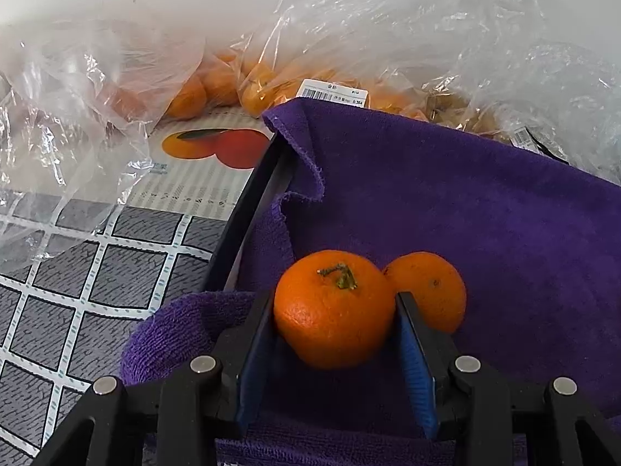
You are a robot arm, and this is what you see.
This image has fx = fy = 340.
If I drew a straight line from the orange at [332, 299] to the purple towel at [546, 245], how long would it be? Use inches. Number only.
7
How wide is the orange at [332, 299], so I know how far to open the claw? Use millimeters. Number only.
37
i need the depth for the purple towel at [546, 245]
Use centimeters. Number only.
20
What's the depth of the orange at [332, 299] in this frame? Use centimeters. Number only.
10
